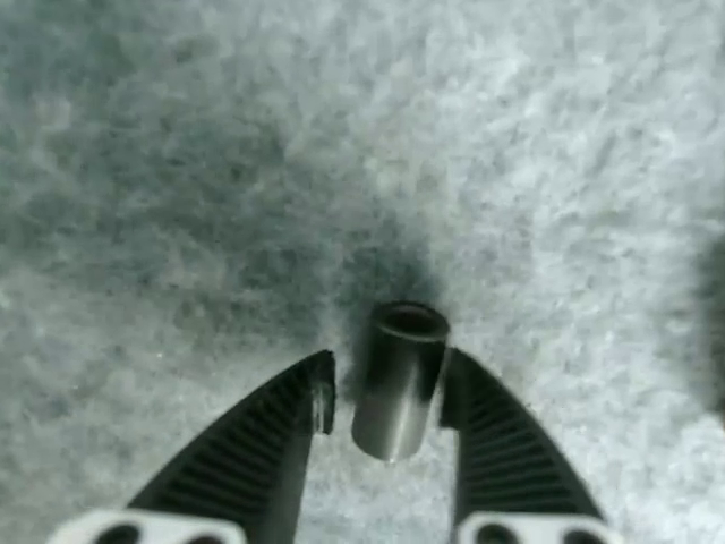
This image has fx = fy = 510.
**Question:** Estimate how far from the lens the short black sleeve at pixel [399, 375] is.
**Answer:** Estimated at 4.3 inches.

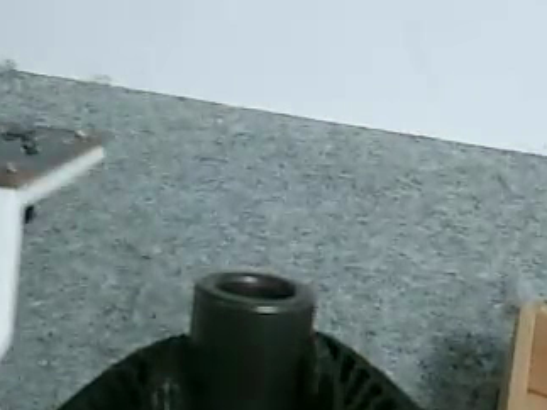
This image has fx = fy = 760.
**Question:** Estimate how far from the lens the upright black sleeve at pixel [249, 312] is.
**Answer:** Estimated at 4.5 inches.

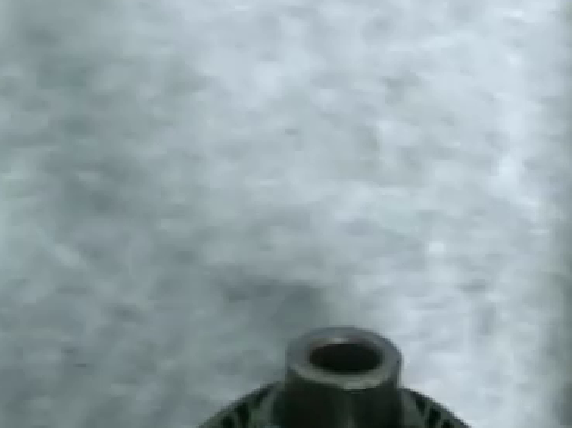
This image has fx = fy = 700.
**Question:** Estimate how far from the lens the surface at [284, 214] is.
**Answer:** Estimated at 6.1 inches.

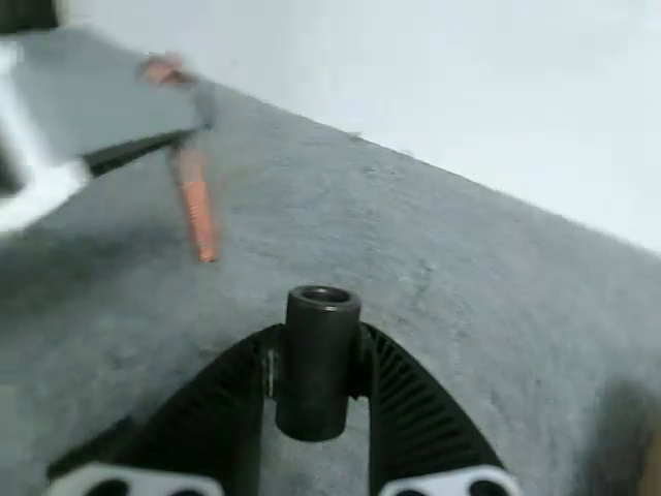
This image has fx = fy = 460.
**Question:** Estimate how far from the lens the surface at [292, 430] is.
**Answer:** Estimated at 4.8 inches.

